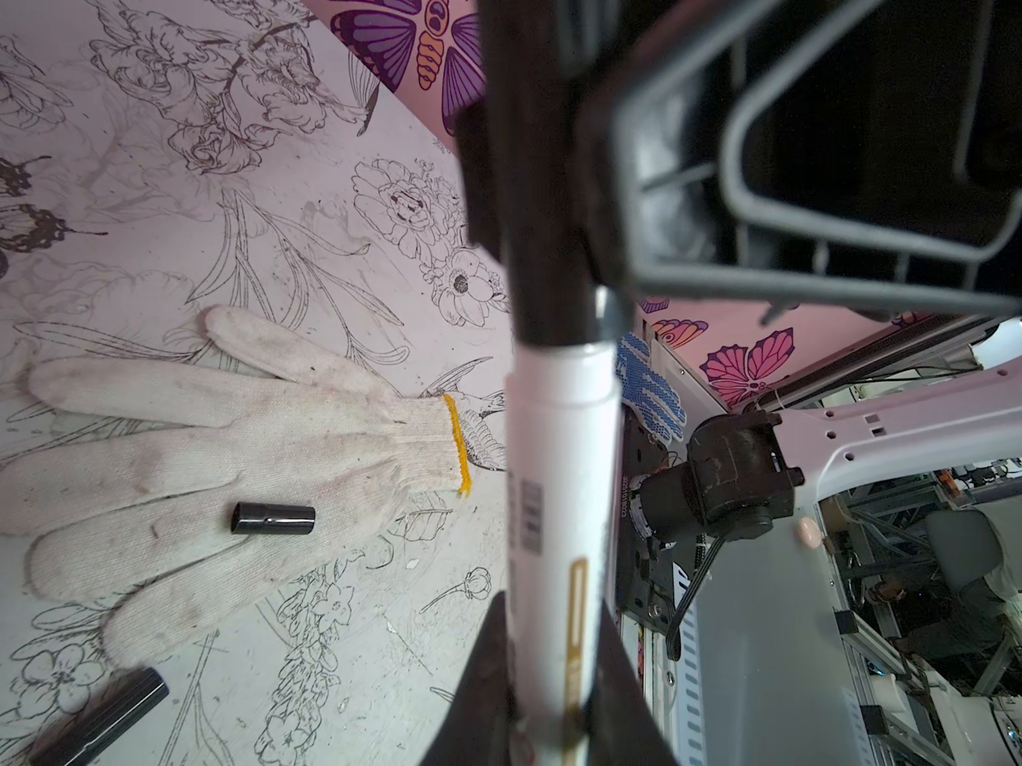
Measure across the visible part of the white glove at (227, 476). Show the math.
True span ≈ 11.9 cm
Edges: (164, 362), (285, 582)
Apparent span = sqrt((285 - 164)^2 + (582 - 362)^2) = 251 px
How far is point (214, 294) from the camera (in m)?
0.251
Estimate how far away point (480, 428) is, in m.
0.348
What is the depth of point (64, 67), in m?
0.247
